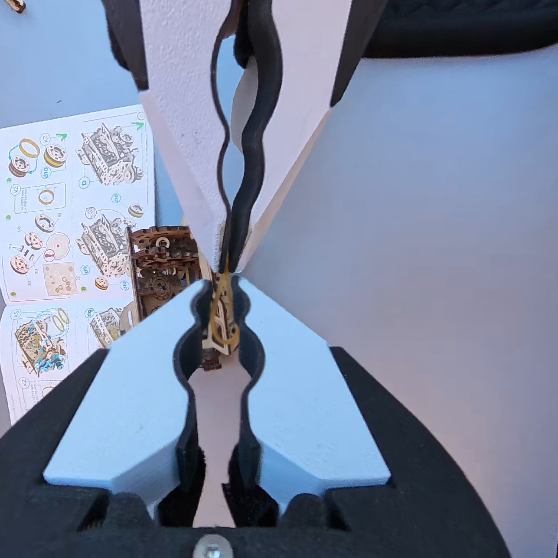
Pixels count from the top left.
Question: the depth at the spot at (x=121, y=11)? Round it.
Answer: 9 centimeters

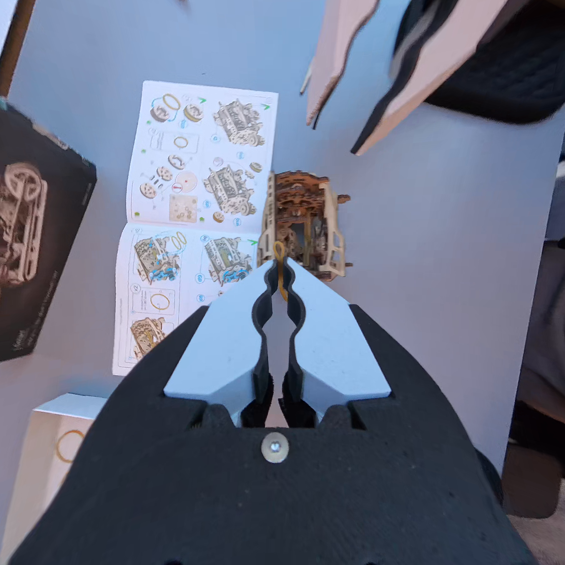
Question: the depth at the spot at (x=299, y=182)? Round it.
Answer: 19 centimeters

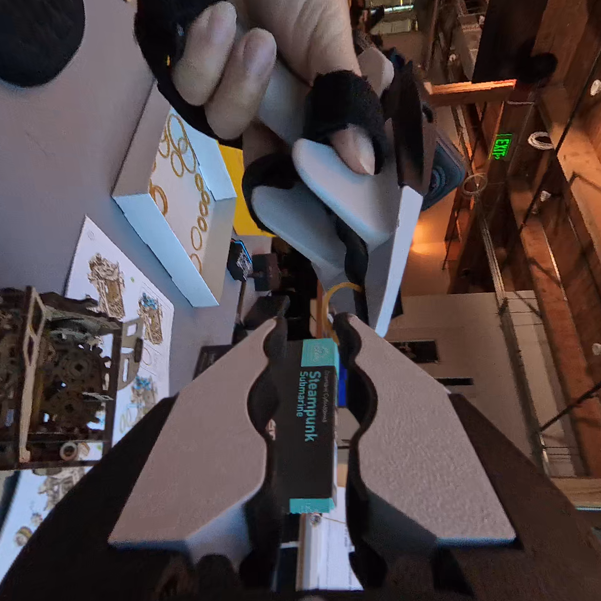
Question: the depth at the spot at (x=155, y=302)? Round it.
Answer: 39 centimeters

